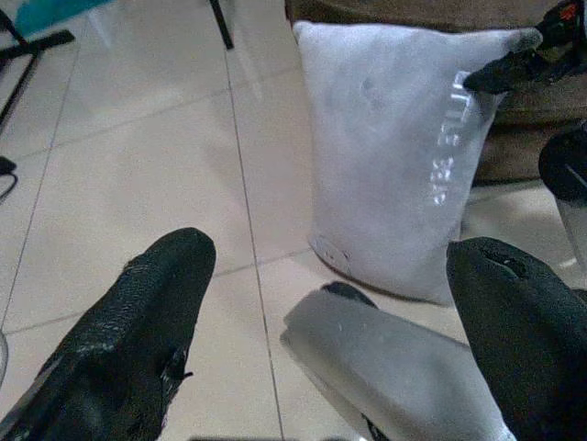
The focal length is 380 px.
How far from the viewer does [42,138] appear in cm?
101.9

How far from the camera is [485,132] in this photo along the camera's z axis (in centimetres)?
42.5

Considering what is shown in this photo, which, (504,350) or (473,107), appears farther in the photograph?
(473,107)

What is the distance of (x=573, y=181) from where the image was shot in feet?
1.340

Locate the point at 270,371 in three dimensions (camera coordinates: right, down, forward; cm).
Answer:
(-4.2, 24.1, 59.8)

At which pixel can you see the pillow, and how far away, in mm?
[394, 155], 446 mm

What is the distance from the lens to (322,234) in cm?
61.4

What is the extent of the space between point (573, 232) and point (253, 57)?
86.7 cm

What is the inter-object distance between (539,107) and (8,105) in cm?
139.4

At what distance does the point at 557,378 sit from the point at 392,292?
1.877 feet

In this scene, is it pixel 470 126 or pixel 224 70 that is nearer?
pixel 470 126

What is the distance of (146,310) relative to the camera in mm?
65

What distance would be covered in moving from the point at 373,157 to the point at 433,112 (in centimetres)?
8.6

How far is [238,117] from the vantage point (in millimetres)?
912

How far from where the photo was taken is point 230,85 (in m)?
0.977

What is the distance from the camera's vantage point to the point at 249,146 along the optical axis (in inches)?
33.73

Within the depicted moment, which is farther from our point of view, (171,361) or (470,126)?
(470,126)

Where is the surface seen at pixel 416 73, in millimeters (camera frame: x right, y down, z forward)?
(132, -162, 404)
